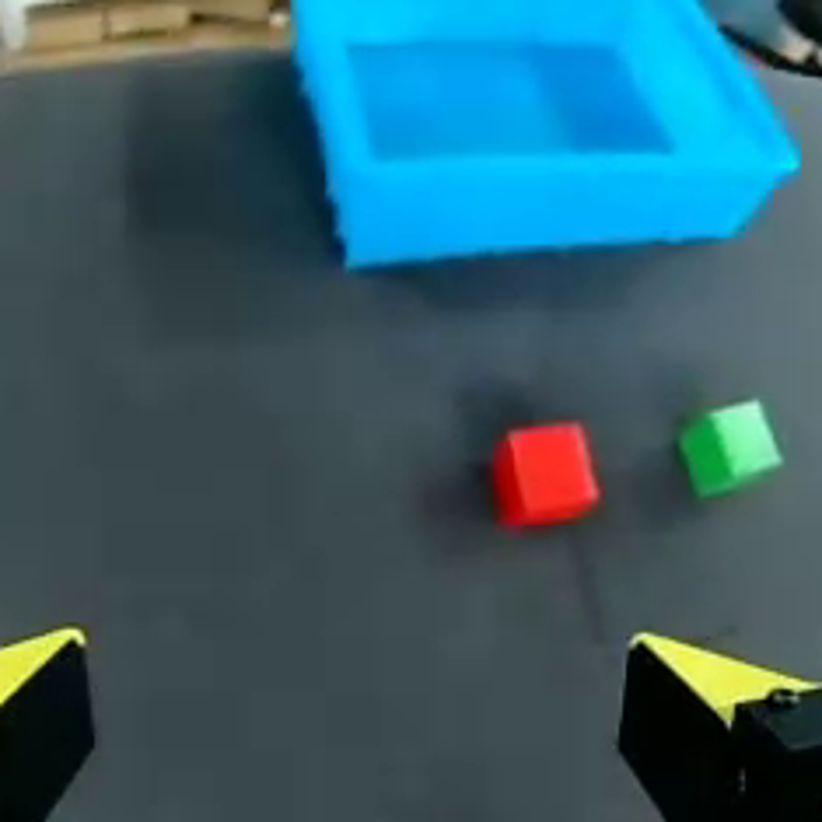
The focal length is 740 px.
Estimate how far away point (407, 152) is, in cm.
36.4
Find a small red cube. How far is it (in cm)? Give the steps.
Location: (536, 466)
Edge pixels: (536, 429), (550, 526)
Apparent size = √((550 - 536)² + (526 - 429)²) = 98 px
Physical size ≈ 3.7 cm
Distance from the camera = focal length · physical size / apparent size = 740 · 3.7 / 98 = 27.9 cm
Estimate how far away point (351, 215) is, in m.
0.295
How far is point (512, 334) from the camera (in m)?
0.325
